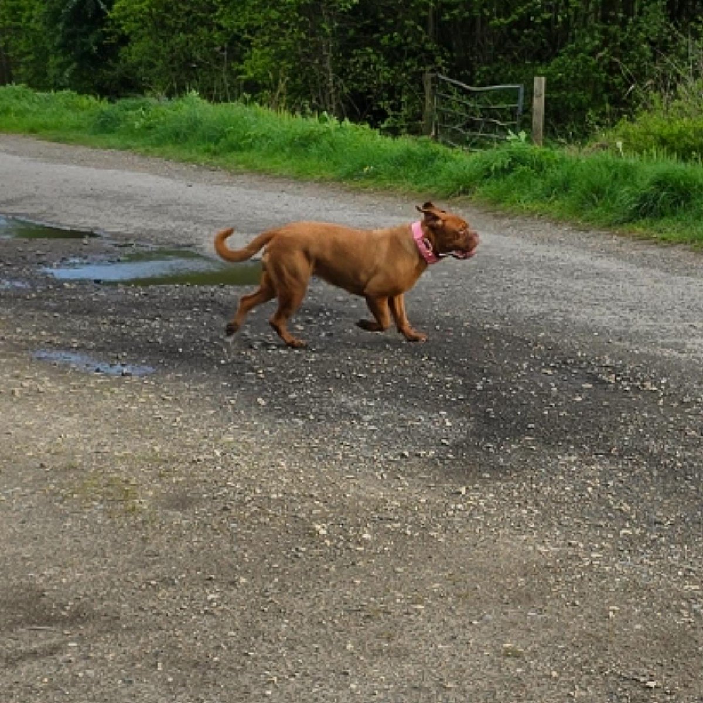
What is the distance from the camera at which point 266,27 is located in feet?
87.7

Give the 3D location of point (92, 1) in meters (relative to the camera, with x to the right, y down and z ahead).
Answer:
(-7.44, -10.05, 35.03)

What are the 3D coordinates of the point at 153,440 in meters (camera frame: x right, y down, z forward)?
(-0.88, 0.40, 5.42)

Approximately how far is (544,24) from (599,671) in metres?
23.2

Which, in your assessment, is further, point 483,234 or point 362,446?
point 483,234

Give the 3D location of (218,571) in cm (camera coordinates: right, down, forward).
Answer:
(-46, 76, 419)

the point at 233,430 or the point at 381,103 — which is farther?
the point at 381,103

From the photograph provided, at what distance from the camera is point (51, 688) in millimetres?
3455

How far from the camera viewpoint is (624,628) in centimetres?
382

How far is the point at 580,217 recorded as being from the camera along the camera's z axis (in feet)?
36.7

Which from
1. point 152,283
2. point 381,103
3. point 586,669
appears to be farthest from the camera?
point 381,103

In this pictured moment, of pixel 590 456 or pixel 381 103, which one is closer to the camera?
pixel 590 456

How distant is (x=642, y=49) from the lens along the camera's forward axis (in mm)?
22953

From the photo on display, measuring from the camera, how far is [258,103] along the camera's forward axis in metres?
23.5

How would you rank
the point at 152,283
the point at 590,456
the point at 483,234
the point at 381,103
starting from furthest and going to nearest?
the point at 381,103 → the point at 483,234 → the point at 152,283 → the point at 590,456

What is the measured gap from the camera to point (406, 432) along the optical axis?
556cm

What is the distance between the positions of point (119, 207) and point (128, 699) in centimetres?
966

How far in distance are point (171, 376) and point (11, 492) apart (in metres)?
1.69

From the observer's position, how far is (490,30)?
25.7 m

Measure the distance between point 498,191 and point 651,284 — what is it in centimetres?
382

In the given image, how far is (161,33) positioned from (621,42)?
45.5 ft

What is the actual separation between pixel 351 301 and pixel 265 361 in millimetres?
1608

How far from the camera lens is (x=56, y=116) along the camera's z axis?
2195cm
